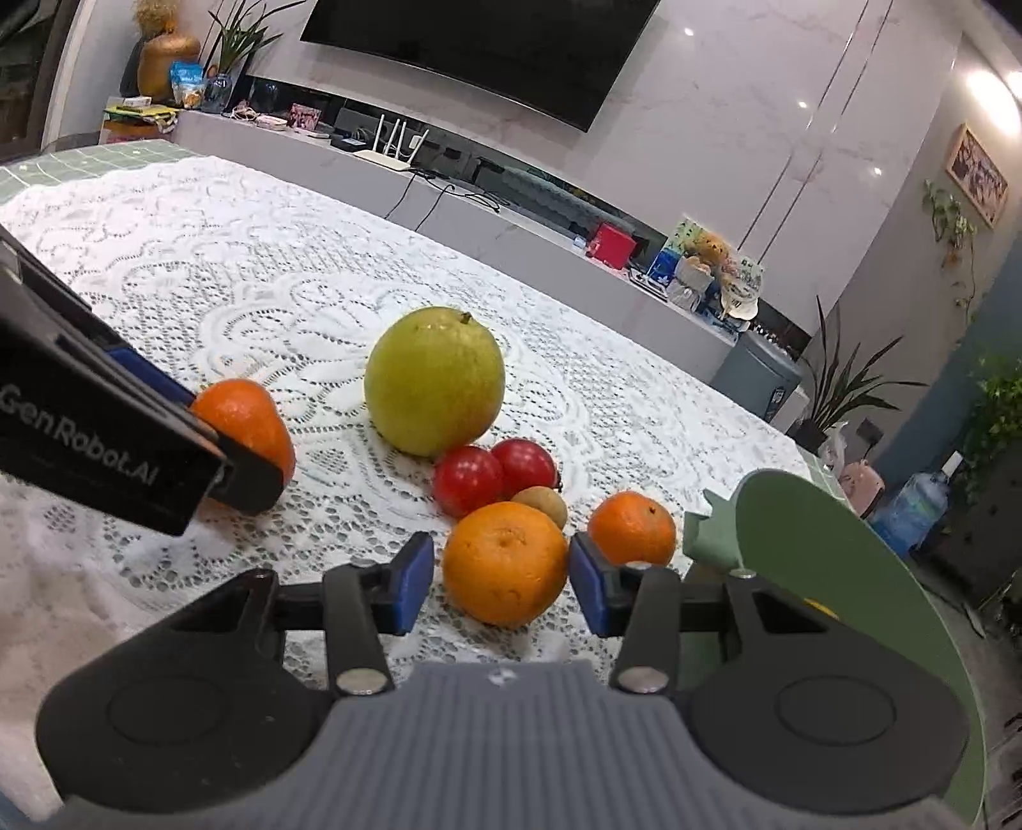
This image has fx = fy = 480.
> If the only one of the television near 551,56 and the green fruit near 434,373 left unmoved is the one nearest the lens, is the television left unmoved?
no
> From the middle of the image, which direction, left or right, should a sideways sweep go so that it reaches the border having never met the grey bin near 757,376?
left
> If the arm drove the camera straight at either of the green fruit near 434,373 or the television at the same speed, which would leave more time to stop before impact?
the television
